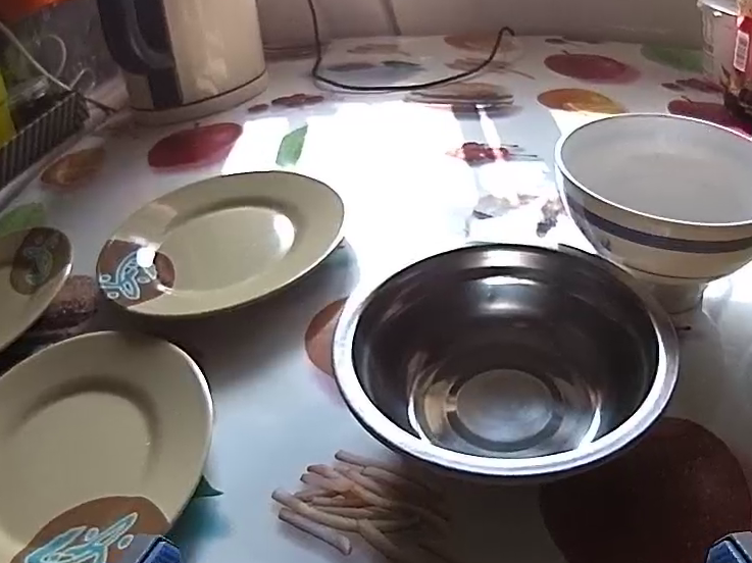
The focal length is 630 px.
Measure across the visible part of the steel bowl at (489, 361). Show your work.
Actual size ≈ 12.6 cm
Edges: (332, 351), (677, 371)
Apparent size = sqrt((677 - 332)^2 + (371 - 351)^2) = 346 px
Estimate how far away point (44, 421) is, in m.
0.26
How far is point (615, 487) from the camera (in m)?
0.23
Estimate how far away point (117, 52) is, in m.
0.42
